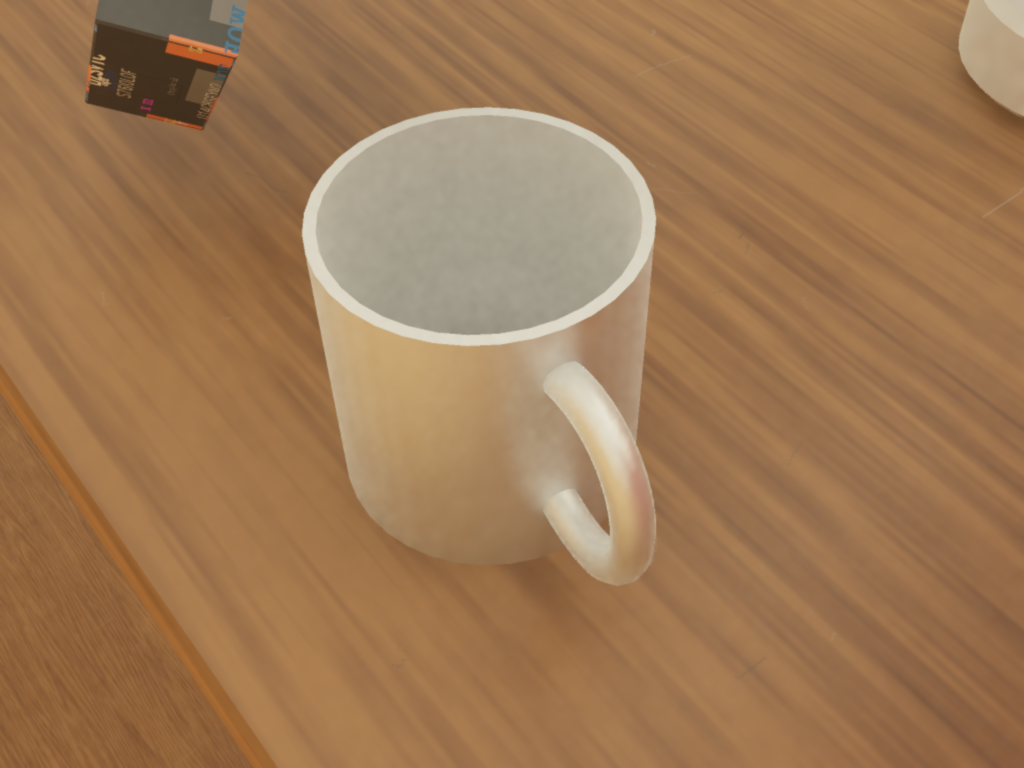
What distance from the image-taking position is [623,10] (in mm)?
493

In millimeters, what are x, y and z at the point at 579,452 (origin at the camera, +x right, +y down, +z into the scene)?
(16, 16, 304)

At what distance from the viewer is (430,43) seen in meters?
0.481

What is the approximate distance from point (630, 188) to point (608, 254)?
30 mm

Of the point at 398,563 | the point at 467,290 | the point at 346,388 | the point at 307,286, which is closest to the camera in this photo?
the point at 346,388

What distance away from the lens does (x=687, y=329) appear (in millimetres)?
381

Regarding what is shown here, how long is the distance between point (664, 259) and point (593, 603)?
0.421 feet

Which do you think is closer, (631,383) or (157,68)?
(631,383)

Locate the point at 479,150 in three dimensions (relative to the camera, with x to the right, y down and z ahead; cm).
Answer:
(-0.8, -6.0, 32.3)

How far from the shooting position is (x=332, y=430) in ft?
1.176

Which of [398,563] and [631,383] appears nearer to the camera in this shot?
[631,383]

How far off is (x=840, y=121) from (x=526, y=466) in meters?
0.216

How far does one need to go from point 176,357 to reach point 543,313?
0.364 ft

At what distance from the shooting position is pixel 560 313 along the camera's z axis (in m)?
0.361

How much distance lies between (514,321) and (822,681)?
13.4 centimetres

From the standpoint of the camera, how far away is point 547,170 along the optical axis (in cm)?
32.4

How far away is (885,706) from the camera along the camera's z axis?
11.82 inches

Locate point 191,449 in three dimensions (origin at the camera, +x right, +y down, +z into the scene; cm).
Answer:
(-9.0, 1.8, 35.5)

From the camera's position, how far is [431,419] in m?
0.285

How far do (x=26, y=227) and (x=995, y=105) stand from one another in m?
0.337

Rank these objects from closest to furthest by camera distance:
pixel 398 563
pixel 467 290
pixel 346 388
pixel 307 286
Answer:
1. pixel 346 388
2. pixel 398 563
3. pixel 467 290
4. pixel 307 286

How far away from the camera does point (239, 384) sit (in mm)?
370
